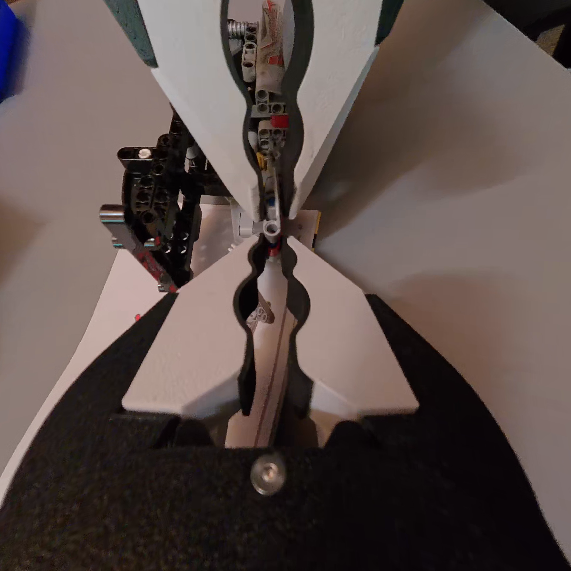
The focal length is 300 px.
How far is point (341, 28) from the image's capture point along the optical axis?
77 mm

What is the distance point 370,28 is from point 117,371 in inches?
4.36

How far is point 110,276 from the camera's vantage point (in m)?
0.19

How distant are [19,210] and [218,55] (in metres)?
0.25

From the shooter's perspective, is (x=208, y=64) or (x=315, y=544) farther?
(x=208, y=64)

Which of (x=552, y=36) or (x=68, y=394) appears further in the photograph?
(x=552, y=36)

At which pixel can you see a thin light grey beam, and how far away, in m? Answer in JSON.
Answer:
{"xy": [272, 228], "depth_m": 0.127}

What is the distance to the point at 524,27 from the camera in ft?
0.79

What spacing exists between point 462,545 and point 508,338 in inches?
4.68

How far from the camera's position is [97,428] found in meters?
0.06

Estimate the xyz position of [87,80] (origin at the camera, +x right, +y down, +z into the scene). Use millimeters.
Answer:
(-196, -204, 274)

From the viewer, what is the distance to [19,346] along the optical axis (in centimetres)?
18.5

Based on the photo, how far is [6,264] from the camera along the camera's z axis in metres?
0.21

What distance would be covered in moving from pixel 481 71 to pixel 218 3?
7.78 inches

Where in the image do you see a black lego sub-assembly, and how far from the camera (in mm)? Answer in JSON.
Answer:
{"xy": [154, 207], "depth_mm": 118}

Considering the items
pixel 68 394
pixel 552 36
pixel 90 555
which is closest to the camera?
pixel 90 555

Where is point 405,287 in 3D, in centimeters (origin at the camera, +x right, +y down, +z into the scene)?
(6.0, 0.0, 15.4)

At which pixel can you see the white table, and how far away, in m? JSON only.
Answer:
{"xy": [454, 183], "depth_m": 0.167}

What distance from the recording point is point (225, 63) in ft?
0.25

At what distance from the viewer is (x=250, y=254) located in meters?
0.12
